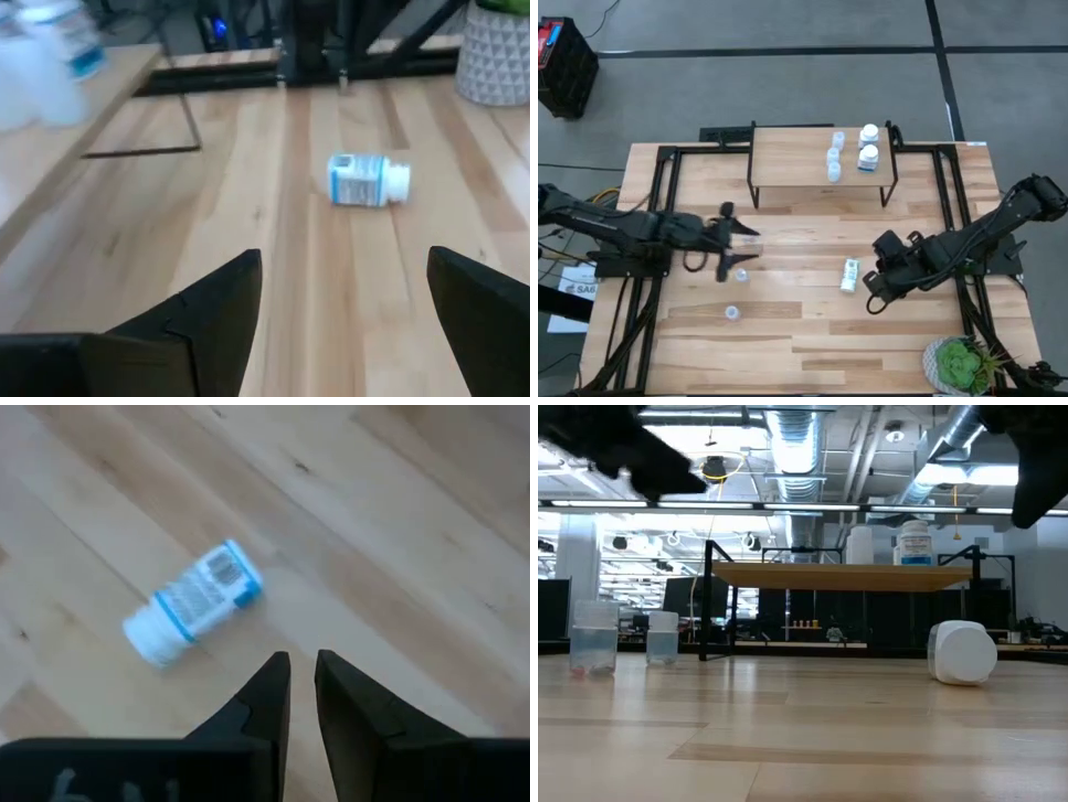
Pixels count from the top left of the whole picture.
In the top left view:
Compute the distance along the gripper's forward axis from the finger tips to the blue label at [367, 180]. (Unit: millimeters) 255
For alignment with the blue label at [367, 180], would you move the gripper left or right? right
